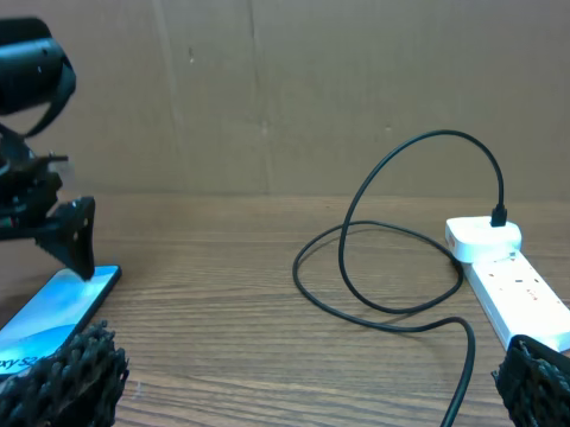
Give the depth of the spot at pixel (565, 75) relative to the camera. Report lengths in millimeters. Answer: 480 millimeters
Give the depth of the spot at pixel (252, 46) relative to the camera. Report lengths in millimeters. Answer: 559 millimeters
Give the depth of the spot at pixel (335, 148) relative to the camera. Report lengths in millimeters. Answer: 597 millimeters
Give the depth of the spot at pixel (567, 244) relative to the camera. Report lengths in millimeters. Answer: 437 millimeters
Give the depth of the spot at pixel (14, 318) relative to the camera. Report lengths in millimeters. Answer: 400 millimeters
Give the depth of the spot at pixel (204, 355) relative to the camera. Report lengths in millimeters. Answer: 343 millimeters
